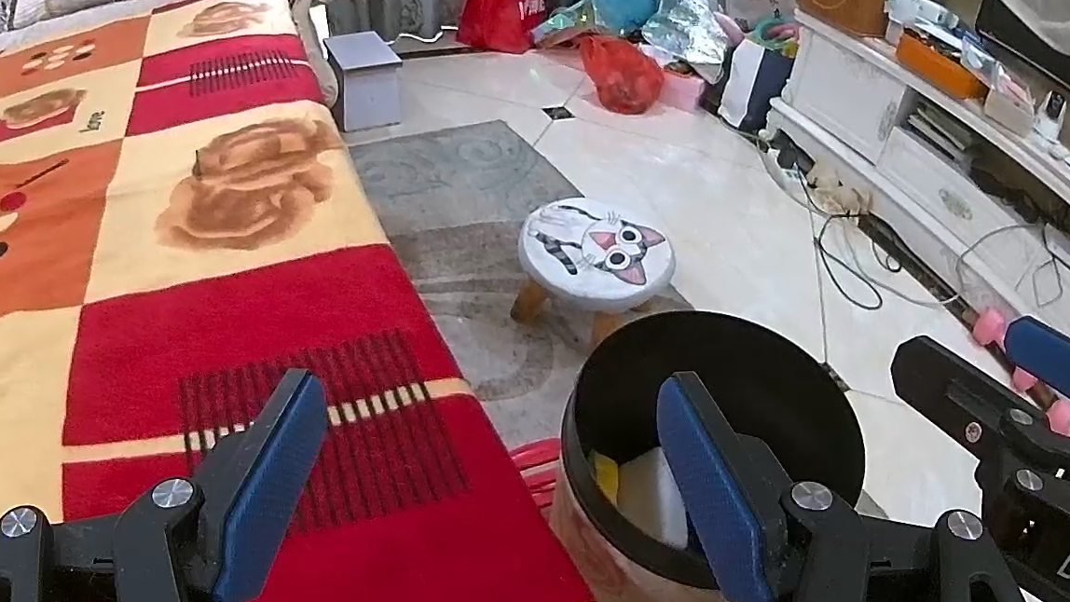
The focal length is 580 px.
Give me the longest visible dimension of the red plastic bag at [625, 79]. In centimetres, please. ~30.6 centimetres.
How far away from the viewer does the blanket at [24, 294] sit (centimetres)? ~32.6 centimetres.
